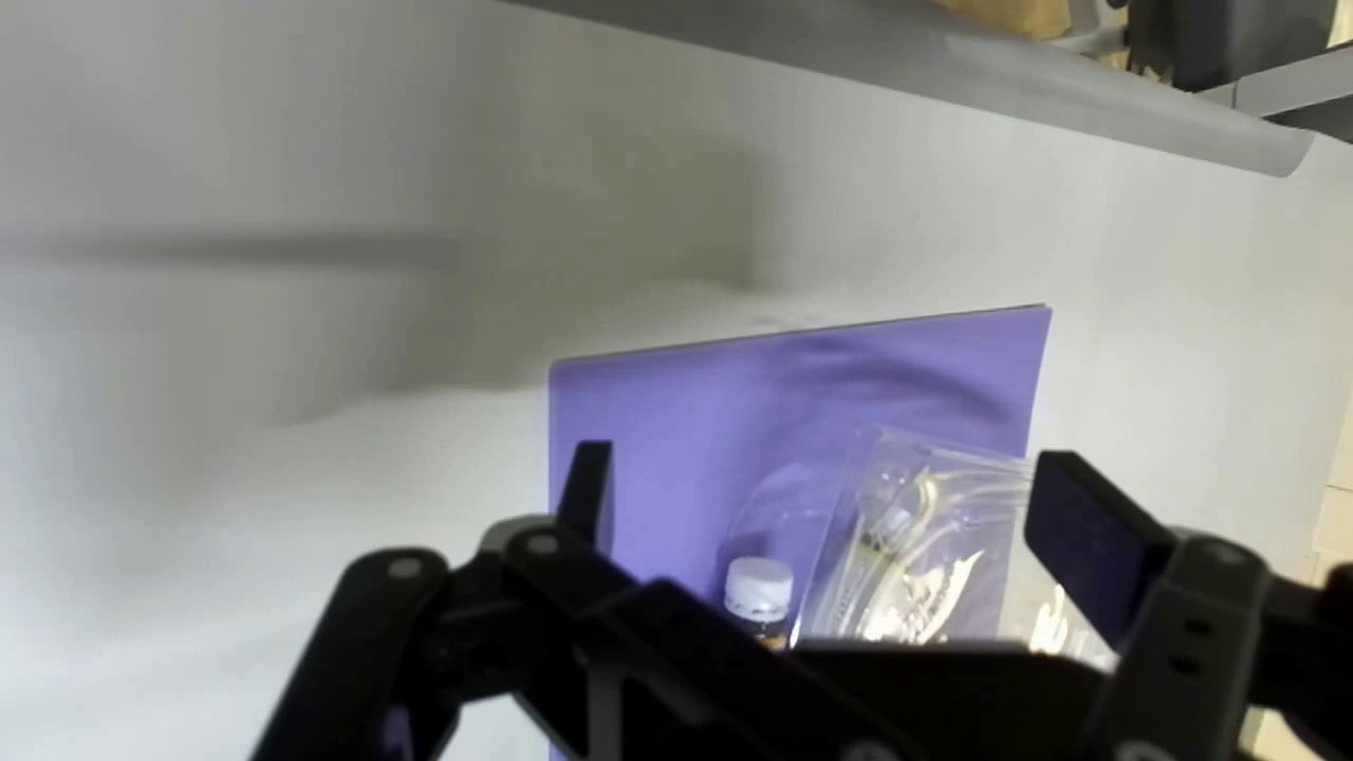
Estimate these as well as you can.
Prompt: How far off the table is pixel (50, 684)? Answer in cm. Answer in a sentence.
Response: Measured up from the table, pixel (50, 684) is at 0 centimeters.

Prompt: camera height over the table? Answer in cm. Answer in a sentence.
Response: The camera is 18 centimeters above the table.

